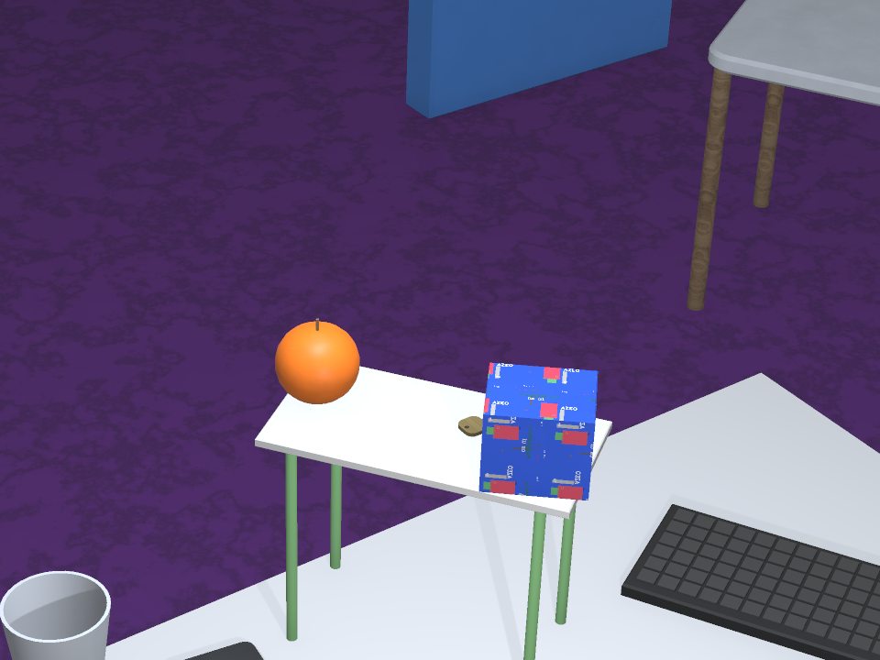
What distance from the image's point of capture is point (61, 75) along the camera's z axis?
4.12m

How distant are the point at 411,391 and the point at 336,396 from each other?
0.230 ft

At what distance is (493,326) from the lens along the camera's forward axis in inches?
134.51

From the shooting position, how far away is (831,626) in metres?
1.80

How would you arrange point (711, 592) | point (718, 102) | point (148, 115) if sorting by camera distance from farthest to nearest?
point (148, 115) > point (718, 102) > point (711, 592)

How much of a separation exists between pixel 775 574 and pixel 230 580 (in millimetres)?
1169

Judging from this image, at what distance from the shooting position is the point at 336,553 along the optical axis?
1856mm

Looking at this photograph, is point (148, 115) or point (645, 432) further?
point (148, 115)

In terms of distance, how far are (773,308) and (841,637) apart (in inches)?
68.64

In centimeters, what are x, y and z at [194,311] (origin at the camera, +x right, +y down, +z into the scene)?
(-39.4, -3.0, 342.5)

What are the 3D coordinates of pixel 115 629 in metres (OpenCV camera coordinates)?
(-0.422, 0.390, 2.774)

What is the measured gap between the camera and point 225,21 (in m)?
4.35

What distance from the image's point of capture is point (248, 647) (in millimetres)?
1764

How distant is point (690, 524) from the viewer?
6.277 feet

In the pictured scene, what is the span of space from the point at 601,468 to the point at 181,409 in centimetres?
130.9

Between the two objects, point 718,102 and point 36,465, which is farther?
point 718,102

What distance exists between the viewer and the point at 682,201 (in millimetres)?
3784
